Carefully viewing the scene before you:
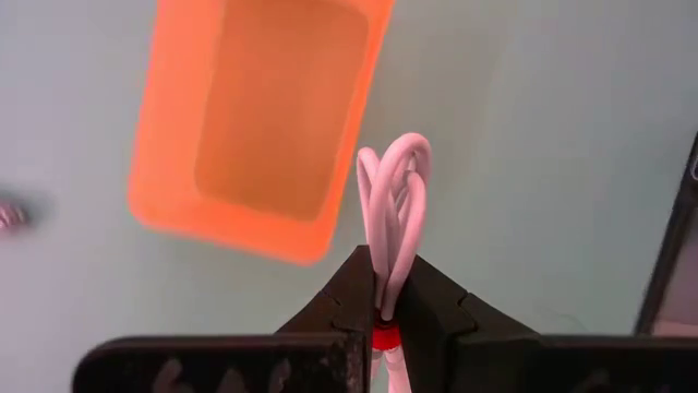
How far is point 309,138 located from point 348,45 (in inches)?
3.05

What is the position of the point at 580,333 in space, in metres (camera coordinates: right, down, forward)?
(0.205, 0.120, 0.313)

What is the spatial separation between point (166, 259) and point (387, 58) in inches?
9.66

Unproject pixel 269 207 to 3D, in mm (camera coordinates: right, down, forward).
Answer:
(-68, 7, 290)

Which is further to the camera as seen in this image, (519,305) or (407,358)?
(519,305)

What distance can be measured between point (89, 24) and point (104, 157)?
10.1cm

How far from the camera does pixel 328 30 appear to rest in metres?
0.270

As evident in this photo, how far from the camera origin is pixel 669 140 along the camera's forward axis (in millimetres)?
290

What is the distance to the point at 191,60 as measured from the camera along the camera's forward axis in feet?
0.888

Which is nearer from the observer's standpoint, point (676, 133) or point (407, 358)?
point (407, 358)

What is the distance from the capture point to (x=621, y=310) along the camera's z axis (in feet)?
1.019

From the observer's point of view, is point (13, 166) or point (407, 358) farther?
point (13, 166)

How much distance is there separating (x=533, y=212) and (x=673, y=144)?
5.01 inches

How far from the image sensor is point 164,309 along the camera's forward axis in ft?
0.990

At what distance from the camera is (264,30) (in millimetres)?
269

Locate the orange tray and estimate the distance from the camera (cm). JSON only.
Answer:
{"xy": [262, 120], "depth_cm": 27.9}

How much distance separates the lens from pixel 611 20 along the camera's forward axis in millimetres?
274

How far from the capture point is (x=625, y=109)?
28.5 centimetres
